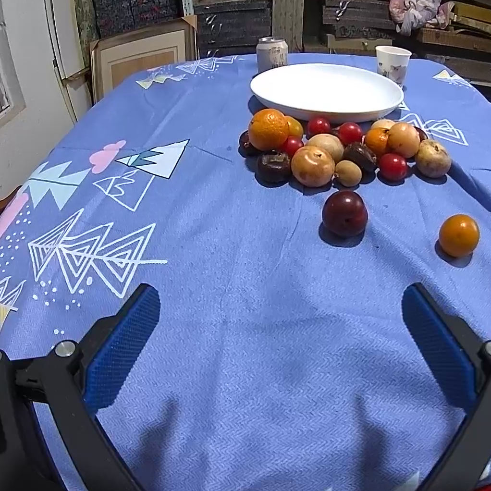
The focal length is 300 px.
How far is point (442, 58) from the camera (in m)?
1.238
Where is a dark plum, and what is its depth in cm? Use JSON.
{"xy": [345, 214], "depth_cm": 24.1}
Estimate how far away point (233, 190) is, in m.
0.310
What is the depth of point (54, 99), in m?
1.118
